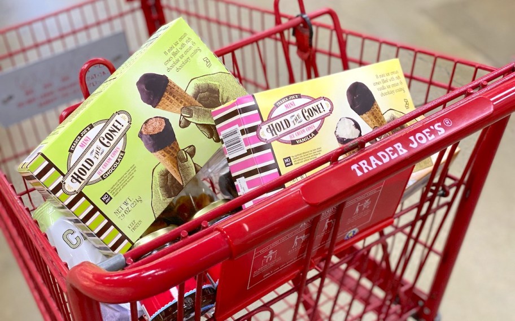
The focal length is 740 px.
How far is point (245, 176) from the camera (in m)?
0.598
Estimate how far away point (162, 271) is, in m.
0.466
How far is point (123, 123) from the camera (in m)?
0.598
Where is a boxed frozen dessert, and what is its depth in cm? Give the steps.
Pixel: (135, 139)
Opposite edges: (70, 217), (208, 49)
Span in the image = sqrt((208 - 70)^2 + (217 - 49)^2) = 217 px
Physical span ≈ 17.5 cm
Depth = focal length * physical span / span in the image = 740 * 17.5 / 217 = 59.7 cm
